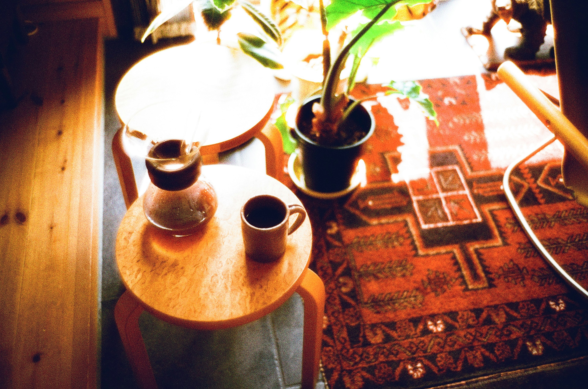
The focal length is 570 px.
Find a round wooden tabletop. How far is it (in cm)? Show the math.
Position in the image: (211, 260)
Edge pixels: (123, 279), (311, 237)
Apparent span = sqrt((311 - 123)^2 + (279 - 237)^2) = 193 px
True span ≈ 30.8 cm
Distance from the camera = focal length * true span / apparent span = 570 * 30.8 / 193 = 91.0 cm
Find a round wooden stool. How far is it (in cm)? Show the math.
Position in the image: (211, 91)
Edge pixels: (133, 66), (280, 135)
Apparent span = sqrt((280 - 133)^2 + (135 - 66)^2) = 162 px
True span ≈ 33.4 cm
Distance from the camera = focal length * true span / apparent span = 570 * 33.4 / 162 = 117.5 cm
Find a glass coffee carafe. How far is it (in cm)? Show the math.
Position in the image: (172, 164)
Edge pixels: (159, 102), (186, 234)
Apparent span = sqrt((186 - 159)^2 + (234 - 102)^2) = 135 px
True span ≈ 21.8 cm
Distance from the camera = focal length * true span / apparent span = 570 * 21.8 / 135 = 92.0 cm
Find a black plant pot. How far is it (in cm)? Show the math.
Position in the image: (330, 158)
Edge pixels: (319, 191), (357, 105)
Apparent span = sqrt((357 - 319)^2 + (191 - 105)^2) = 94 px
True span ≈ 22.1 cm
Distance from the camera = focal length * true span / apparent span = 570 * 22.1 / 94 = 134.0 cm
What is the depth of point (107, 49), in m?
1.85
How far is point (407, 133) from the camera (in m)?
1.60
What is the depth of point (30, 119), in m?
1.54
